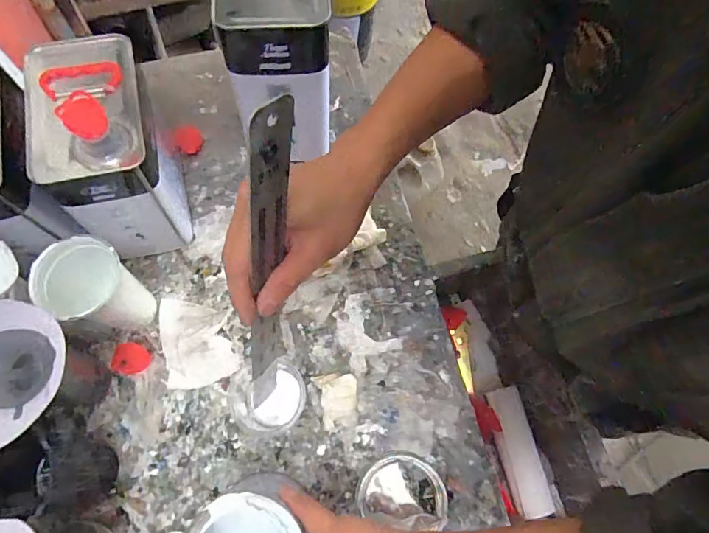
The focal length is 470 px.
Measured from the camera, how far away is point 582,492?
0.66 meters

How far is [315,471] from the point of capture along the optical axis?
1.701ft

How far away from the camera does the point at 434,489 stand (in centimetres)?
51.4

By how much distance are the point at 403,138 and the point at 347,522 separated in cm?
32.5

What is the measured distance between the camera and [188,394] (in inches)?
21.53

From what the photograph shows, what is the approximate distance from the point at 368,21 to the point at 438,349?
1408 millimetres

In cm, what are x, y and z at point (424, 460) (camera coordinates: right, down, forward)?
(7.9, 22.0, 52.8)

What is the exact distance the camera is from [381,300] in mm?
597

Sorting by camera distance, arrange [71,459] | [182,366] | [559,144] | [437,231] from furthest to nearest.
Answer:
[437,231] > [182,366] > [71,459] > [559,144]

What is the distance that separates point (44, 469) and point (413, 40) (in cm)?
185.2

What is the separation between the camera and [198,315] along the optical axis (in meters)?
0.57

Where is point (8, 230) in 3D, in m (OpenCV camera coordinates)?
(-0.362, -0.038, 0.481)

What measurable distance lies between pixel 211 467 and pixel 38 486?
0.16 m

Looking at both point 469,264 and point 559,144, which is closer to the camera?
point 559,144

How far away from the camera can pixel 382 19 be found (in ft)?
5.90

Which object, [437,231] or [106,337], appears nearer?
[106,337]

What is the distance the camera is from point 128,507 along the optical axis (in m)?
0.51

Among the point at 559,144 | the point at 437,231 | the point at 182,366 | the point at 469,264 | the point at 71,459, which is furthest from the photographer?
the point at 437,231

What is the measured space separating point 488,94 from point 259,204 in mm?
237

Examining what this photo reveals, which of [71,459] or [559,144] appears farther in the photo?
[71,459]

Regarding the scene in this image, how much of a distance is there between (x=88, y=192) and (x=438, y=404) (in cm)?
44.2

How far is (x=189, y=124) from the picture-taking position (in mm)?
678

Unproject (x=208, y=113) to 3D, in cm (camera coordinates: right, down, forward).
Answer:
(-21.9, -22.8, 69.4)
